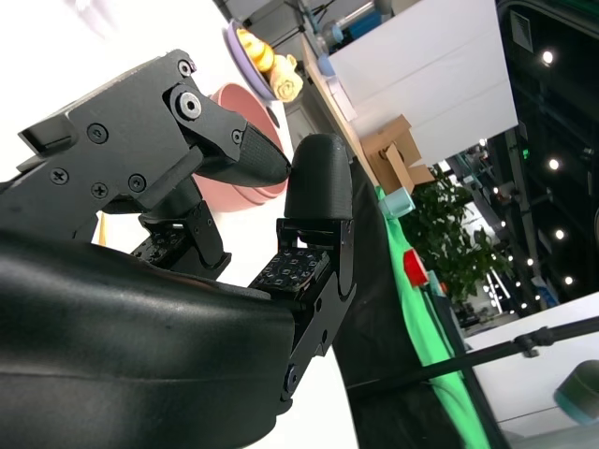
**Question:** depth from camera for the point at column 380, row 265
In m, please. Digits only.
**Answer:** 0.92

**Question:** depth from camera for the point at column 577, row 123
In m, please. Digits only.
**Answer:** 3.37

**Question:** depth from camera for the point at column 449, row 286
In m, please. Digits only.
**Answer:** 3.39

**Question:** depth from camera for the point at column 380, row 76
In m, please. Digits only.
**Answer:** 2.09

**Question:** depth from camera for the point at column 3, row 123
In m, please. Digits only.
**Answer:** 0.22

